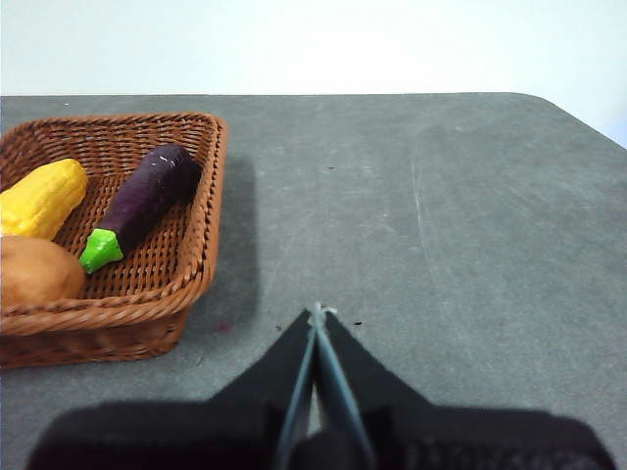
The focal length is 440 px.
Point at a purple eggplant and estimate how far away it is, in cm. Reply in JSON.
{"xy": [167, 176], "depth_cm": 37.4}
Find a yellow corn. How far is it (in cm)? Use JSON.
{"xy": [35, 206], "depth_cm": 32.1}
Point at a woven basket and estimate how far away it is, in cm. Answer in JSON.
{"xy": [129, 313], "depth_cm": 21.7}
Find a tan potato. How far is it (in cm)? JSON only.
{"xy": [40, 273], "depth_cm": 23.9}
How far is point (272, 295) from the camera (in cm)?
30.5
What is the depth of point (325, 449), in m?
0.078
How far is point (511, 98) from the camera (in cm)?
71.9
